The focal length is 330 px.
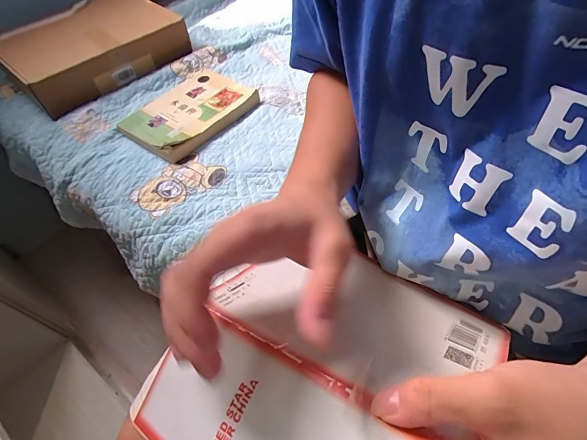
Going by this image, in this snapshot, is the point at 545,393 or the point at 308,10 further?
the point at 308,10

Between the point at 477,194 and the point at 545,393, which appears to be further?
the point at 477,194

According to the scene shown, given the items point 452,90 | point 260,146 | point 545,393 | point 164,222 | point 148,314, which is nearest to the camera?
point 545,393

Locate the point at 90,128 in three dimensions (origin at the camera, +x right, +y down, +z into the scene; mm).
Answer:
(-408, -185, 686)

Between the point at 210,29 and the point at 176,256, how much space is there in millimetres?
703

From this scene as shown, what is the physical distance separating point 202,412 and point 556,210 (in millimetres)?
250

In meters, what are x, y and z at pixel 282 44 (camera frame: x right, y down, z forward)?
(-0.028, -0.450, 0.862)

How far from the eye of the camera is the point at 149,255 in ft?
1.75

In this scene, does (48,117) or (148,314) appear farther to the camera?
(148,314)

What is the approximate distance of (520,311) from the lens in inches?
10.08

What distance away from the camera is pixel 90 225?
26.31 inches

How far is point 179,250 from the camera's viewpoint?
1.663 ft

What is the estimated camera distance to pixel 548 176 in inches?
7.44

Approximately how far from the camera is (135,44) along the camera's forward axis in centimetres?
73.5

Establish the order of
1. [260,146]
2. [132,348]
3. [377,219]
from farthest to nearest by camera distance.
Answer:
1. [132,348]
2. [260,146]
3. [377,219]

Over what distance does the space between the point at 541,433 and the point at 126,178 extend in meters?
0.62

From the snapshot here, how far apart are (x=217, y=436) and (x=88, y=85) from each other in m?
0.76

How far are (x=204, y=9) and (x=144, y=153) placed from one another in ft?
1.96

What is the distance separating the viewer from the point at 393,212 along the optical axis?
29.5 cm

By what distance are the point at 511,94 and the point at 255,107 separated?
1.863 ft

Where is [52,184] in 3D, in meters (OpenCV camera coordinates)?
(-0.458, -0.067, 0.650)

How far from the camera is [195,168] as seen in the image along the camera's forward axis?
59.9 centimetres

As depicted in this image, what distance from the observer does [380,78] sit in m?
0.24
